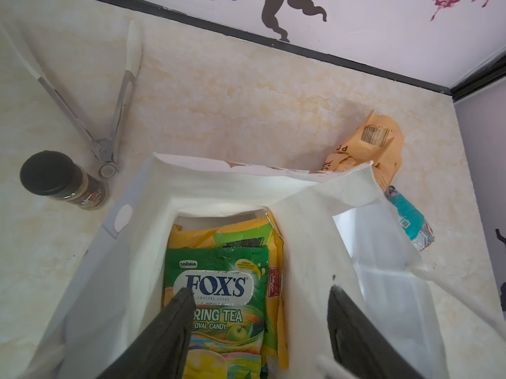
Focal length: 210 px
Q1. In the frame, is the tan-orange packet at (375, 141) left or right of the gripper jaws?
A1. Right.

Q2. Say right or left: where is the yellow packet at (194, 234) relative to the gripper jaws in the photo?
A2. Left.

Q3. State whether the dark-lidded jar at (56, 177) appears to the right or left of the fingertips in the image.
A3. Left.

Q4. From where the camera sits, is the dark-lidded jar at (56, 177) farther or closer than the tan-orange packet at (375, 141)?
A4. Closer.

